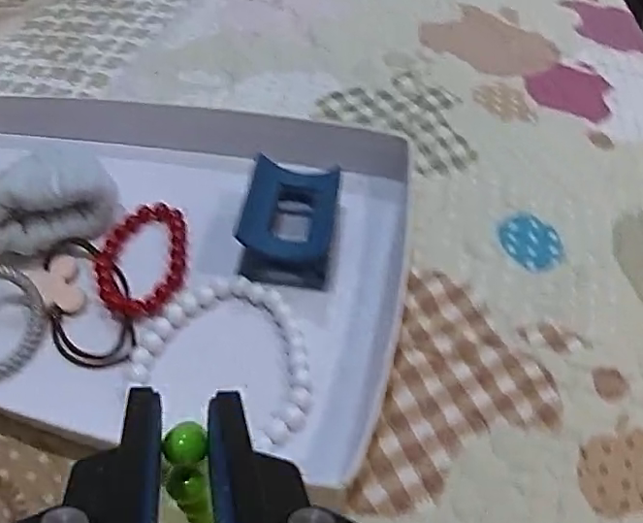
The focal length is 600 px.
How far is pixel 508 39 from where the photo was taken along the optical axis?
48.2 cm

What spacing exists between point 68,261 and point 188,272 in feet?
0.217

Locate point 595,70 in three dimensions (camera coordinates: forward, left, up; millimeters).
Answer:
(457, -246, 158)

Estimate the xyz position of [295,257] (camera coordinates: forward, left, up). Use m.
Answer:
(0.282, 0.012, 0.002)

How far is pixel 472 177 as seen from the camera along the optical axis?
0.362 meters

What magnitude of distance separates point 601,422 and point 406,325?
0.111m

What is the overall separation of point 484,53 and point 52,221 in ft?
1.192

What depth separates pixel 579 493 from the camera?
9.23 inches

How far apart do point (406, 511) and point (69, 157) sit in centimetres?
25.1

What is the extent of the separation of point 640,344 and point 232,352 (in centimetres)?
21.6

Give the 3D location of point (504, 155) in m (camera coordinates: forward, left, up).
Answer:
(0.378, -0.124, 0.068)

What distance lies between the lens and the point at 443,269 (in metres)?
0.313

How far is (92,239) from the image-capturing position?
311mm

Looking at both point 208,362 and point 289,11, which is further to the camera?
point 289,11

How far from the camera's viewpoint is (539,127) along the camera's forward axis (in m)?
0.400

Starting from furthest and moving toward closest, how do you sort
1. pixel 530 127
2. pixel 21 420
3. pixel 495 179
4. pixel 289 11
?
pixel 289 11 > pixel 530 127 > pixel 495 179 > pixel 21 420

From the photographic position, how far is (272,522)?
0.266 ft

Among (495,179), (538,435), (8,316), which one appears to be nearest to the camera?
(538,435)

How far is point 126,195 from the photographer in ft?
1.119

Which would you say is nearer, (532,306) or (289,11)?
(532,306)

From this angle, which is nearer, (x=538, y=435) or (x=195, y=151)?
(x=538, y=435)

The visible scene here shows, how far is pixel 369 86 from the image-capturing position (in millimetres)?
423

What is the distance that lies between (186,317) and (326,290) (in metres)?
0.071
